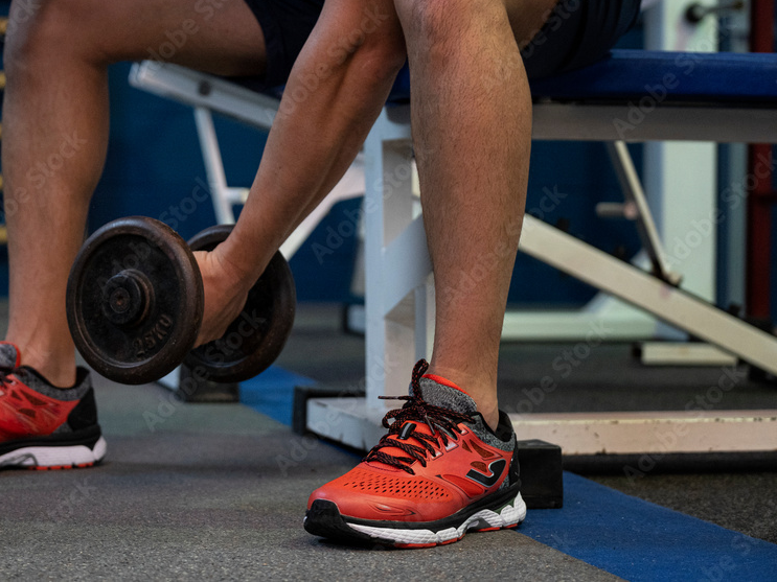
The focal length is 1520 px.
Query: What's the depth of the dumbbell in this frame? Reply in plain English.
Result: The camera's distance to the dumbbell comes out to 159 cm.
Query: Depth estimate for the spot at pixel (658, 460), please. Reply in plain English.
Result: The camera's distance to the spot at pixel (658, 460) comes out to 191 cm.
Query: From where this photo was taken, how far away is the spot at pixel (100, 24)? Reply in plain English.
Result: Measured from the camera, the spot at pixel (100, 24) is 181 cm away.
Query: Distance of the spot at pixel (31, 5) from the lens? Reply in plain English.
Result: The spot at pixel (31, 5) is at a depth of 183 cm.
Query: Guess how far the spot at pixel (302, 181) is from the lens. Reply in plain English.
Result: Seen from the camera, the spot at pixel (302, 181) lies at a depth of 163 cm.
